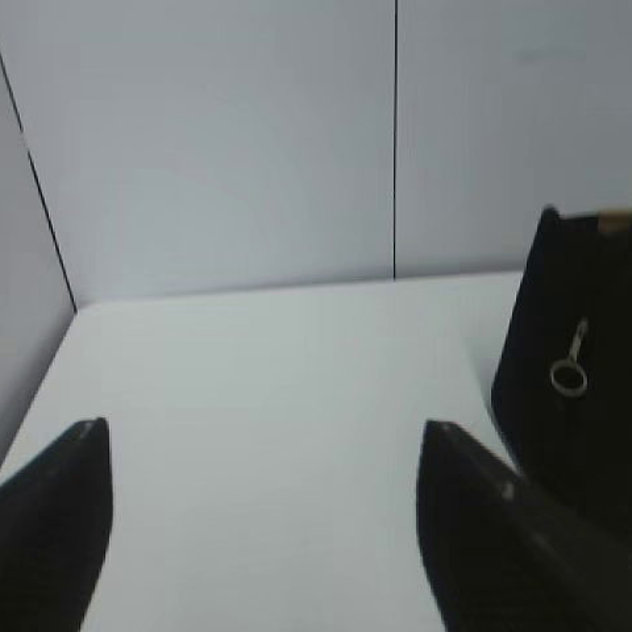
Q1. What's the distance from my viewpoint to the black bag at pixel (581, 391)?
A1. Its depth is about 16.1 inches.

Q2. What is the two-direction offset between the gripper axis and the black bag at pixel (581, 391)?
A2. It's 8.0 inches right and 5.0 inches down in the gripper's frame.

